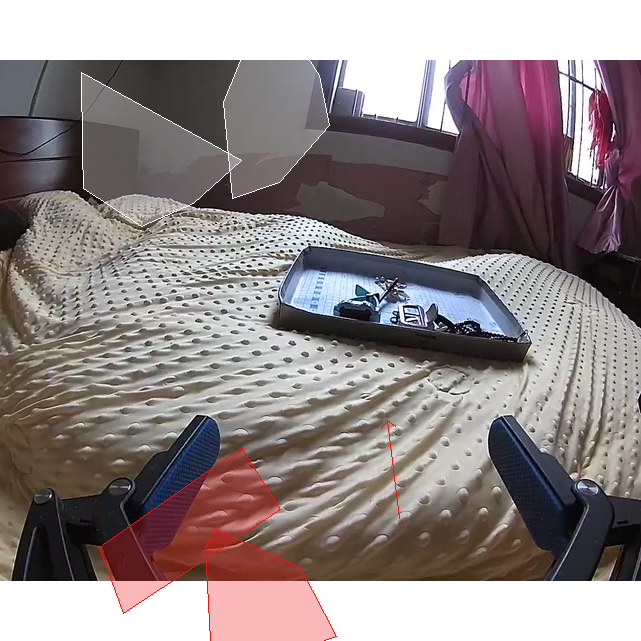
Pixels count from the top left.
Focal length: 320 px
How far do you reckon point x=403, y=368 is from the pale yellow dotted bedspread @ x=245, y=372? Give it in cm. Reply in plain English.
Straight line: 16.4 cm.
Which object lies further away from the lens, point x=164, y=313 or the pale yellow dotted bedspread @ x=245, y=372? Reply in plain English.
Point x=164, y=313 sits farther back.
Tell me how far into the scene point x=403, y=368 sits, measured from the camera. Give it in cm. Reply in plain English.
Roughly 33.0 cm from the viewpoint.
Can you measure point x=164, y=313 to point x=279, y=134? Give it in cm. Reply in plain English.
Roughly 118.4 cm.
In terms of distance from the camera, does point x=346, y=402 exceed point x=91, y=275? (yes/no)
No
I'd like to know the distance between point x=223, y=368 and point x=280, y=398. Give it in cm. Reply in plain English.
They're about 6.2 cm apart.
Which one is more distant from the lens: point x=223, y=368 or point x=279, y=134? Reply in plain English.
Point x=279, y=134.
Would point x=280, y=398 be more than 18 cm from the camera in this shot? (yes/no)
Yes
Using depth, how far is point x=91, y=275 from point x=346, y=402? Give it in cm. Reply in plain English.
approx 44.1 cm
